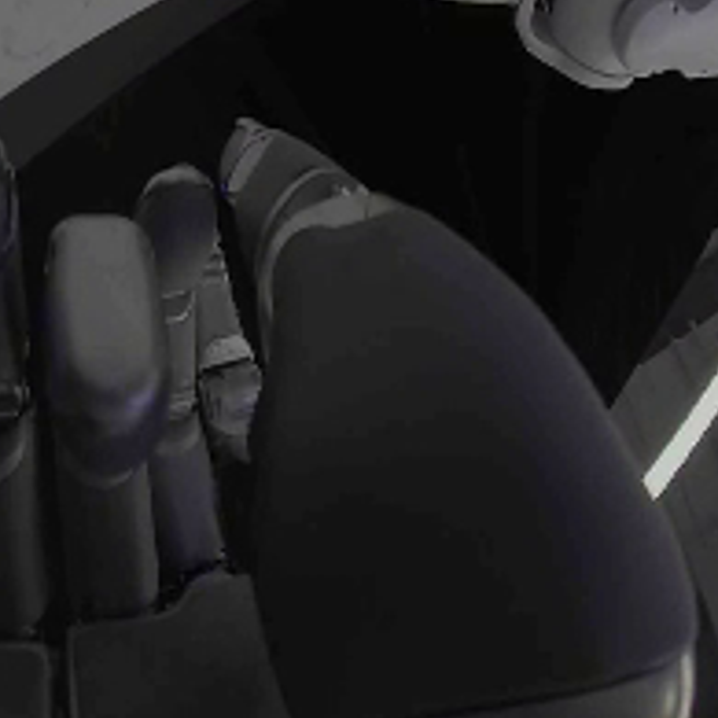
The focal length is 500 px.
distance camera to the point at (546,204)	39 in.
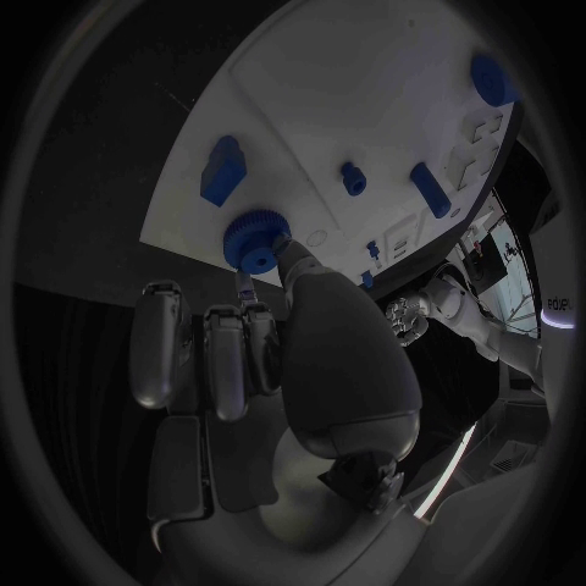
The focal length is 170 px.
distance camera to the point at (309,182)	4 in.
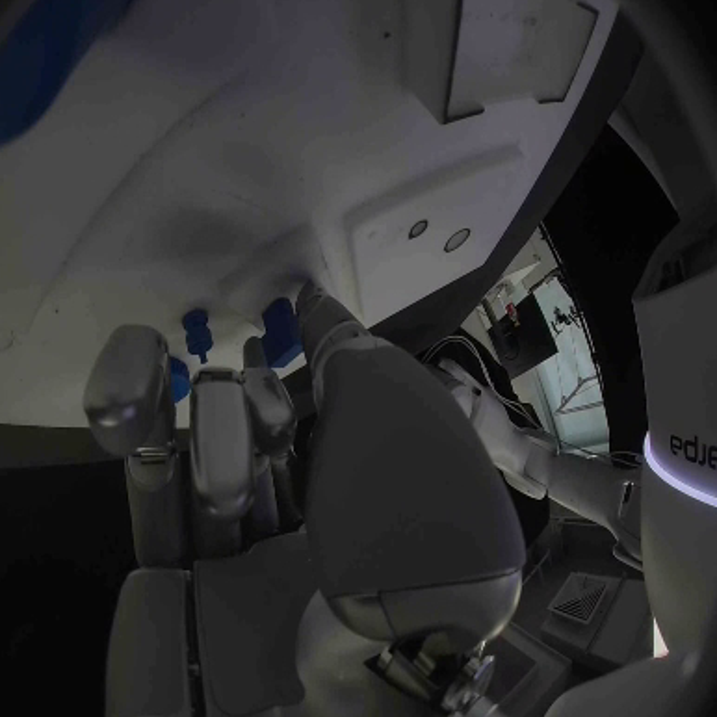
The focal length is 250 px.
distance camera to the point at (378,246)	5 in.
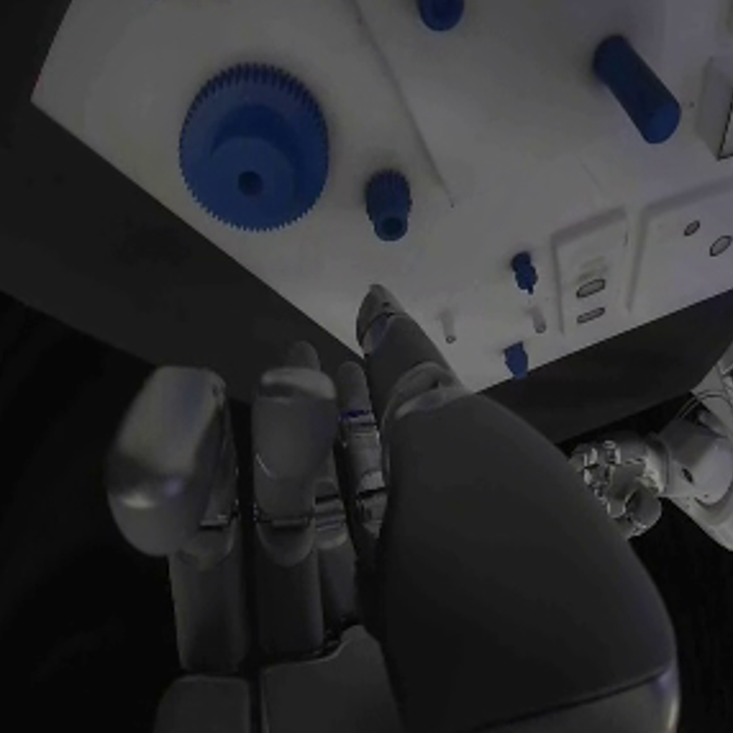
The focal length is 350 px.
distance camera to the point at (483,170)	6 in.
